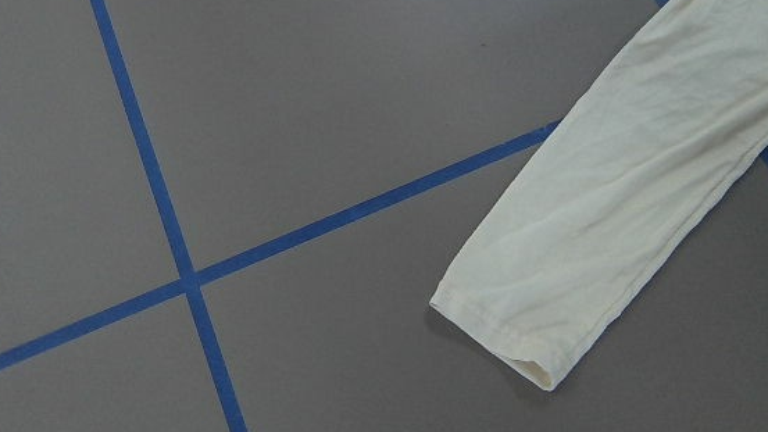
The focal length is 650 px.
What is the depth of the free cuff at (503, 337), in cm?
38.7
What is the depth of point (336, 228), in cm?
43.8
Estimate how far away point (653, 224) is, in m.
0.432
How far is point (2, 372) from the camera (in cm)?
40.9
